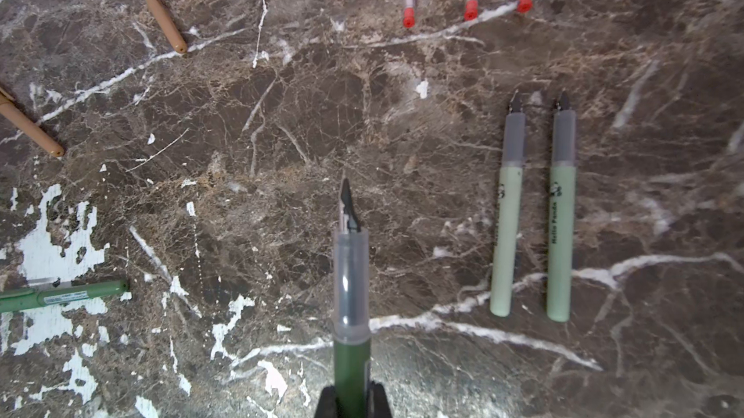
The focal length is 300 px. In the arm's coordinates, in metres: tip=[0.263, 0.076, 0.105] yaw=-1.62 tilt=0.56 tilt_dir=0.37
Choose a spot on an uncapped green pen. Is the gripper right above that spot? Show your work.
Uncapped green pen: at (351, 284)
Where the gripper would land: (345, 379)
Offset right in the image ≈ 0.005 m
Offset up in the image ≈ 0.030 m
Image right, in the arm's axes = (cos(yaw), sin(yaw)) = (cos(-1.62), sin(-1.62)) = (-0.049, -0.999)
Image up, in the arm's axes = (-sin(yaw), cos(yaw)) = (0.999, -0.049)
Move = offset right * image right + offset up * image up = 0.005 * (-0.049, -0.999) + 0.030 * (0.999, -0.049) = (0.030, -0.006) m
Target = tip + move = (0.263, 0.076) + (0.030, -0.006) = (0.293, 0.070) m
Length of the move = sqrt(0.030^2 + (-0.006)^2) = 0.031 m
Lined up (within 0.02 m)? 0.031 >= 0.02, so no
